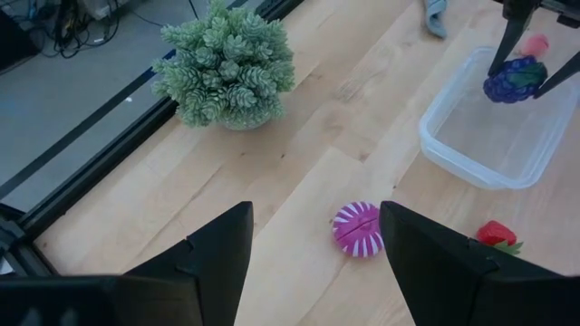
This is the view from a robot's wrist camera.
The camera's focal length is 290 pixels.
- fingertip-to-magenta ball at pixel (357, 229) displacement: right by 5.2 cm; down by 9.7 cm; forward by 14.5 cm
